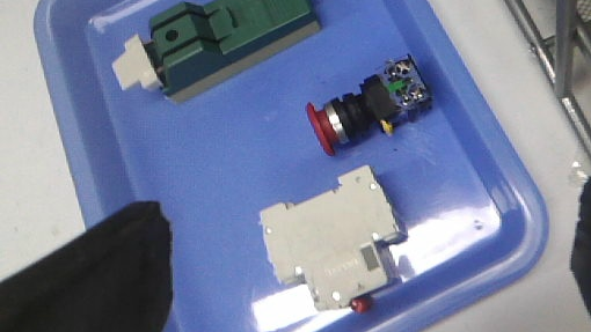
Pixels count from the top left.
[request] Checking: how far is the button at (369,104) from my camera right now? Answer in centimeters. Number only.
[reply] 36
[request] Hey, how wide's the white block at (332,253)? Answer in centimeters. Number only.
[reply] 8
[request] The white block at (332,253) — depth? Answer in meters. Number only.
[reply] 0.32
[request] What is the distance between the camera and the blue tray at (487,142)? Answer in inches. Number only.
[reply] 13
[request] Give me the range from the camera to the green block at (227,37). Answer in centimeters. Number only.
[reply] 38
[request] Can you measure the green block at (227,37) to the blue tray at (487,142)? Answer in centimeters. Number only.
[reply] 18
